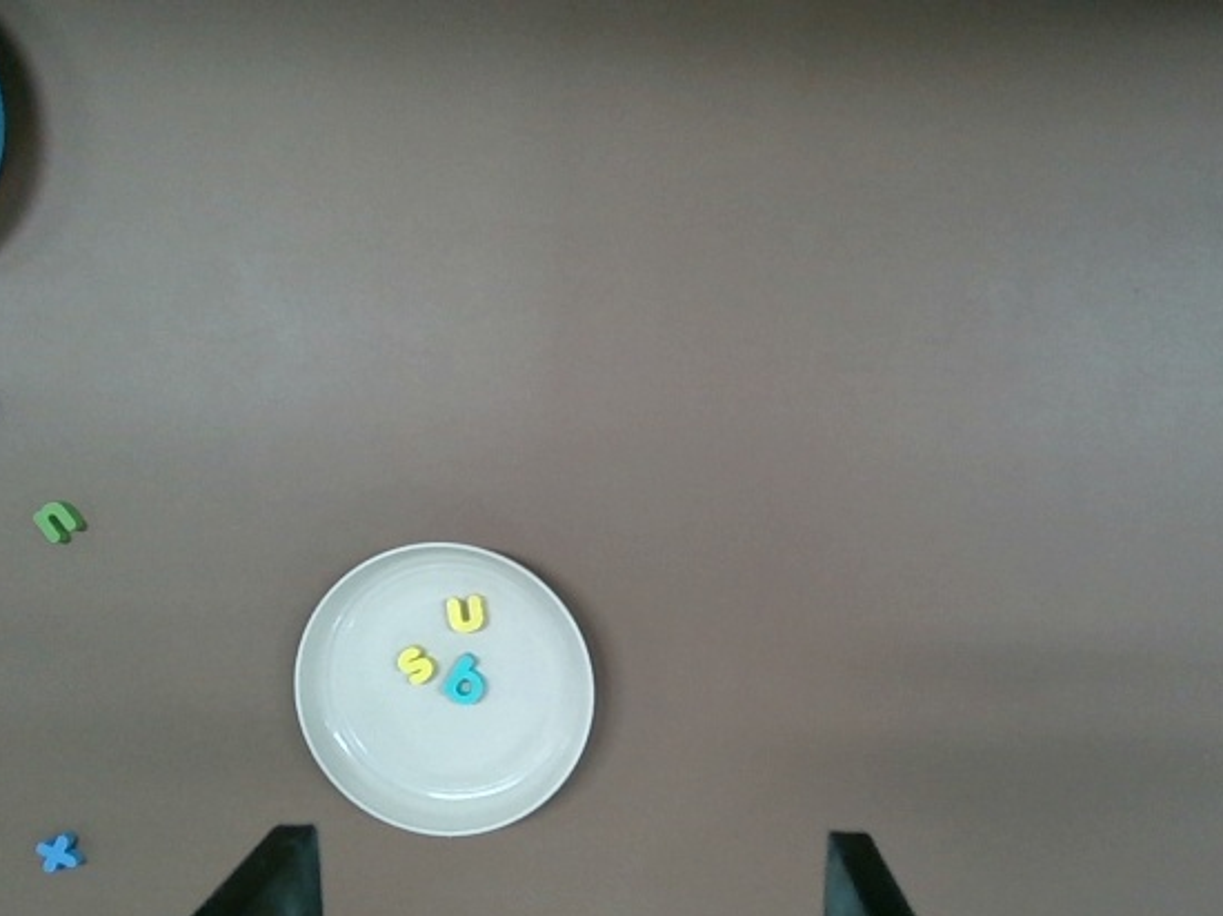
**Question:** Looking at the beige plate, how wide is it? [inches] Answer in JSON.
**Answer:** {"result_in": 7.8}

